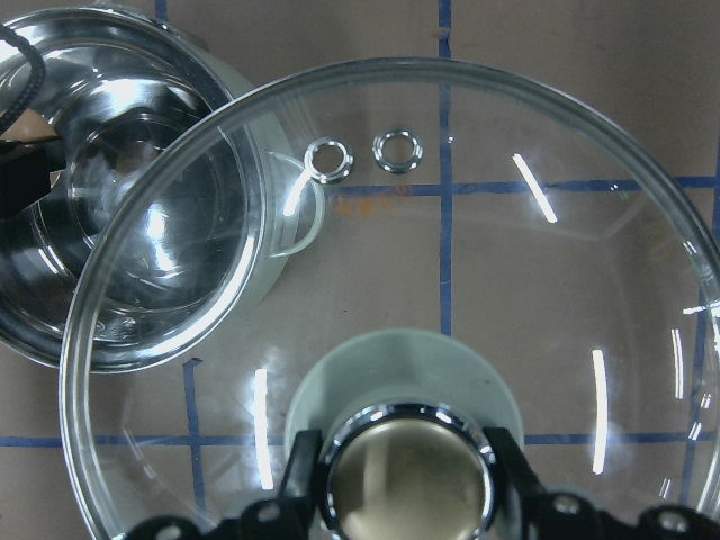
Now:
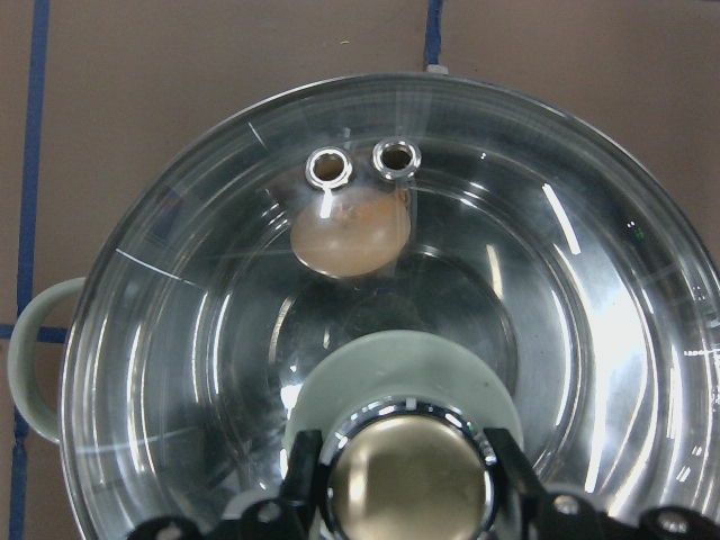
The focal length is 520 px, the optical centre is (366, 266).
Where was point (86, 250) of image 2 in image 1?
out of view
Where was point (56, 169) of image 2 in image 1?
out of view
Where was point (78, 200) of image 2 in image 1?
out of view
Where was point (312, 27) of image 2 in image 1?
out of view
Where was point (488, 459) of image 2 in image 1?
moved
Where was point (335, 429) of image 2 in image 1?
moved
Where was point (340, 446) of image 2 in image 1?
moved
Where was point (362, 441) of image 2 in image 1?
moved
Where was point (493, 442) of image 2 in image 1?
on the gripper
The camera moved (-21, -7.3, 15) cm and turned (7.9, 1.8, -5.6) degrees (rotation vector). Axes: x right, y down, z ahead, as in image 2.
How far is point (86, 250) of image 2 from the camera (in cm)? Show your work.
Match in image 1: out of view, so can't triangulate
Depth ≈ 32.6 cm
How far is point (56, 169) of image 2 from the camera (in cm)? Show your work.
Match in image 1: out of view, so can't triangulate
Depth ≈ 32.5 cm
